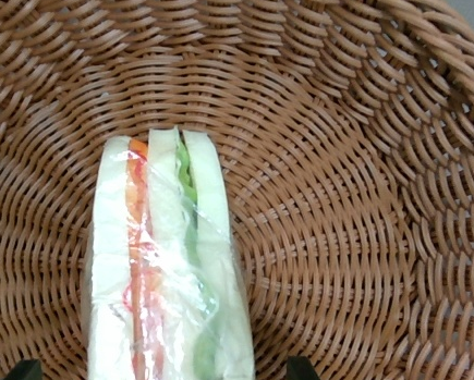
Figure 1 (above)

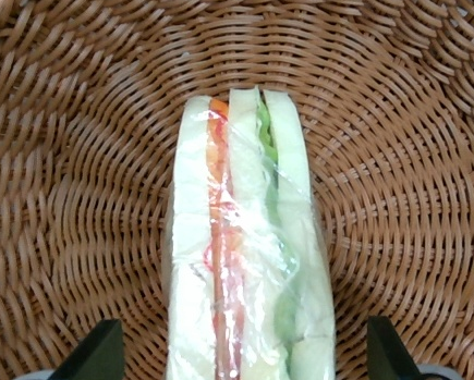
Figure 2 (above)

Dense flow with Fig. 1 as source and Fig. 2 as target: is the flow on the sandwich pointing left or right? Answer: Right.
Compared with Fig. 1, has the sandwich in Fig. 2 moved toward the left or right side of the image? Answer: Right.
